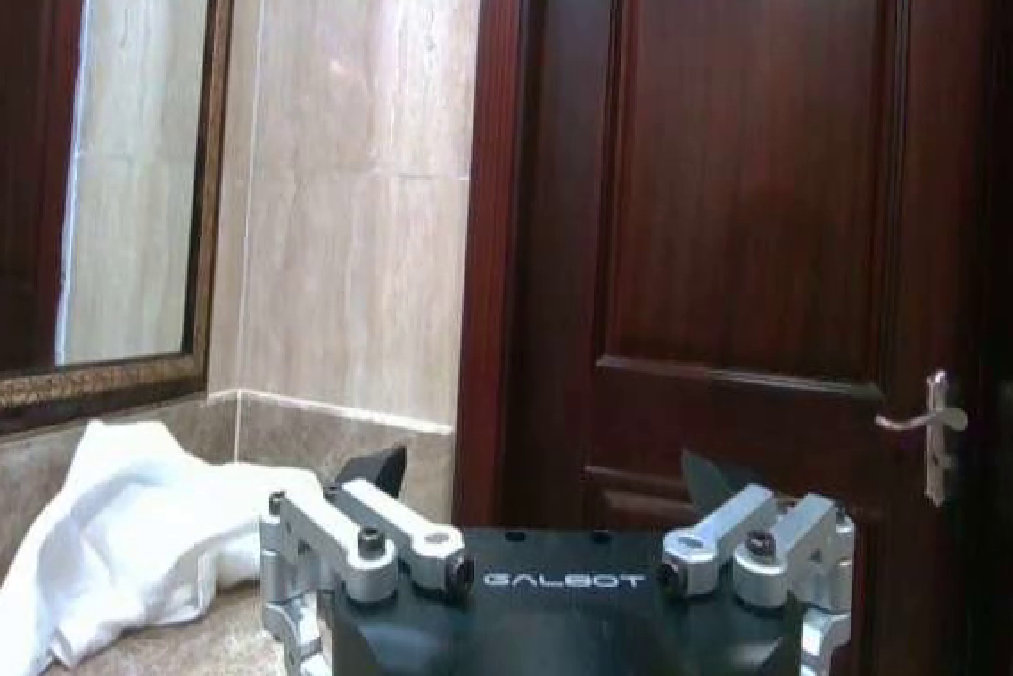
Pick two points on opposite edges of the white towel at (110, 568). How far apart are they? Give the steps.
True size: about 17.5 cm
Opposite edges: (32, 524), (195, 616)
Size in pixels = sqrt((195 - 32)^2 + (616 - 524)^2) = 187 px
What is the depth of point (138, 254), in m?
1.03
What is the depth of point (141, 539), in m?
0.60
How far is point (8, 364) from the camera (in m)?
1.10
